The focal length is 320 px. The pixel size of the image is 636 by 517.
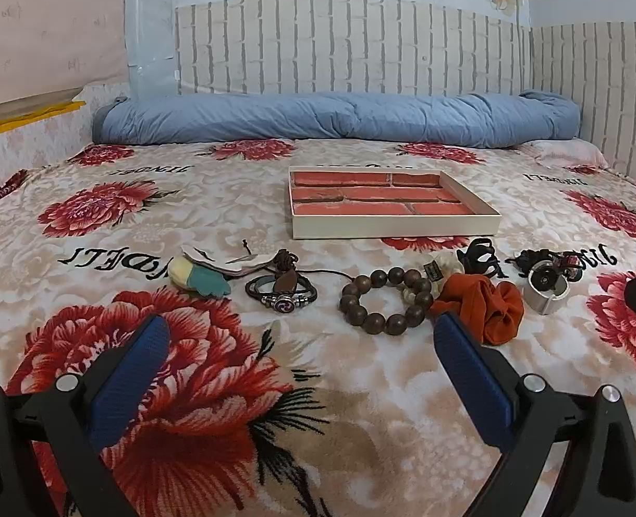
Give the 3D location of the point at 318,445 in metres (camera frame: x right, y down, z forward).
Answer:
(0.002, 0.121, 0.182)

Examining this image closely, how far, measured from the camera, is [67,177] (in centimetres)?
71.2

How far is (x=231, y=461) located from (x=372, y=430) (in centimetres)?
9.2

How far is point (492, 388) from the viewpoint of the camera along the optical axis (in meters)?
0.071

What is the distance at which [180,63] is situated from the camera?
123.1 centimetres

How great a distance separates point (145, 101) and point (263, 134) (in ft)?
1.792

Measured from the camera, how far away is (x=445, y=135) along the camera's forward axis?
1.018 meters

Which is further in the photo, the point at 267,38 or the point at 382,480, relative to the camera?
the point at 267,38

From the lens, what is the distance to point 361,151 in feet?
2.961

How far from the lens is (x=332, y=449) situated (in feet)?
0.587

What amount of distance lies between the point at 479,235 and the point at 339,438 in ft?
1.314

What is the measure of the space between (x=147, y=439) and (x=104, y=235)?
0.374 meters

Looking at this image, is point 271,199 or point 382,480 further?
point 271,199

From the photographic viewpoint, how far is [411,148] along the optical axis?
0.976 m

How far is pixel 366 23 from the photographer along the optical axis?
117.5 centimetres

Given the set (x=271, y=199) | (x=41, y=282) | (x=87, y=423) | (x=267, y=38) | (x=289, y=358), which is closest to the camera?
(x=87, y=423)

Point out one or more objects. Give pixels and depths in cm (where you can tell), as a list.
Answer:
- tray (396, 227): 44.2 cm
- wooden bead bracelet (386, 300)
- dark cord bracelet (281, 299)

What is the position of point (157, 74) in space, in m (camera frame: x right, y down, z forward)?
(-0.773, -0.876, 1.230)
